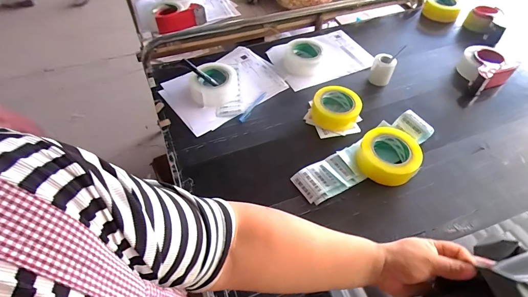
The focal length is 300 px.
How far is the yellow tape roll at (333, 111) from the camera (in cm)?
75.5
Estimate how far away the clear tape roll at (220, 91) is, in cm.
81.7
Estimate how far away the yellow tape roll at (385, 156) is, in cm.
66.6
